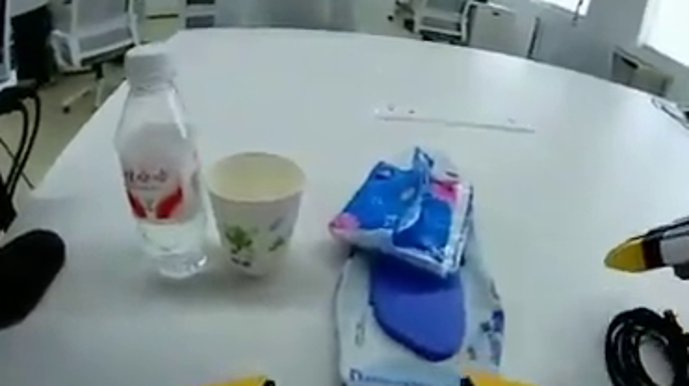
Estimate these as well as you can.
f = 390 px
For the paper cup, the width is 59 millimetres.
Of the round white table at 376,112 and the paper cup, the more distant from the viewpoint is the round white table.
Of the flat blue wipes pack at 411,318 and the blue tissue pack at 403,208, the one with the larger depth is the blue tissue pack.
Lengthwise, the paper cup comes in at around 92 millimetres.
